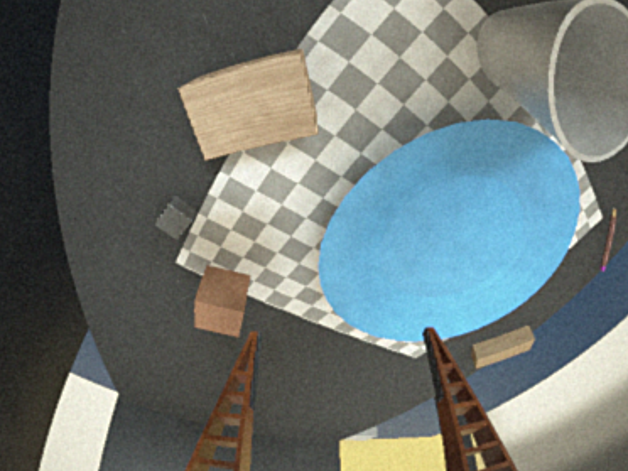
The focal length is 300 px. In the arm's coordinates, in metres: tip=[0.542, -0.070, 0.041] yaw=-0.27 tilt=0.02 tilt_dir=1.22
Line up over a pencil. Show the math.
Pencil: pixel (608, 240)
Where the gripper would land: (330, 182)
Offset right in the image: about 0.326 m
Offset up in the image: about -0.050 m
Image right, in the arm's axes = (cos(yaw), sin(yaw)) = (cos(-0.27), sin(-0.27)) = (0.964, -0.267)
Image up, in the arm's axes = (-sin(yaw), cos(yaw)) = (0.267, 0.964)
Move = offset right * image right + offset up * image up = 0.326 * (0.964, -0.267) + (-0.050) * (0.267, 0.964) = (0.301, -0.135) m
Target = tip + move = (0.542, -0.070) + (0.301, -0.135) = (0.843, -0.205) m
Length of the move = sqrt(0.301^2 + (-0.135)^2) = 0.330 m
Lined up already (within 0.02 m)? 0.330 >= 0.02, so no
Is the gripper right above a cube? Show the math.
Cube: pixel (221, 301)
Where the gripper would land: (330, 182)
Offset right in the image: about -0.085 m
Offset up in the image: about -0.083 m
Image right, in the arm's axes = (cos(yaw), sin(yaw)) = (cos(-0.27), sin(-0.27)) = (0.964, -0.267)
Image up, in the arm's axes = (-sin(yaw), cos(yaw)) = (0.267, 0.964)
Move = offset right * image right + offset up * image up = -0.085 * (0.964, -0.267) + (-0.083) * (0.267, 0.964) = (-0.104, -0.057) m
Target = tip + move = (0.542, -0.070) + (-0.104, -0.057) = (0.438, -0.127) m
Length of the move = sqrt((-0.104)^2 + (-0.057)^2) = 0.119 m
Lined up (within 0.02 m)? 0.119 >= 0.02, so no
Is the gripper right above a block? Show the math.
Block: pixel (252, 105)
Where the gripper would land: (330, 182)
Offset right in the image: about -0.040 m
Offset up in the image: about 0.064 m
Image right, in the arm's axes = (cos(yaw), sin(yaw)) = (cos(-0.27), sin(-0.27)) = (0.964, -0.267)
Image up, in the arm's axes = (-sin(yaw), cos(yaw)) = (0.267, 0.964)
Move = offset right * image right + offset up * image up = -0.040 * (0.964, -0.267) + 0.064 * (0.267, 0.964) = (-0.021, 0.072) m
Target = tip + move = (0.542, -0.070) + (-0.021, 0.072) = (0.521, 0.002) m
Length of the move = sqrt((-0.021)^2 + 0.072^2) = 0.075 m
Lined up (within 0.02 m)? 0.075 >= 0.02, so no
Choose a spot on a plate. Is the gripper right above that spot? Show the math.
Plate: pixel (449, 232)
Where the gripper would land: (330, 182)
Offset right in the image: about 0.095 m
Offset up in the image: about -0.040 m
Image right, in the arm's axes = (cos(yaw), sin(yaw)) = (cos(-0.27), sin(-0.27)) = (0.964, -0.267)
Image up, in the arm's axes = (-sin(yaw), cos(yaw)) = (0.267, 0.964)
Move = offset right * image right + offset up * image up = 0.095 * (0.964, -0.267) + (-0.040) * (0.267, 0.964) = (0.081, -0.064) m
Target = tip + move = (0.542, -0.070) + (0.081, -0.064) = (0.623, -0.134) m
Length of the move = sqrt(0.081^2 + (-0.064)^2) = 0.103 m
Lined up (within 0.02 m)? 0.103 >= 0.02, so no
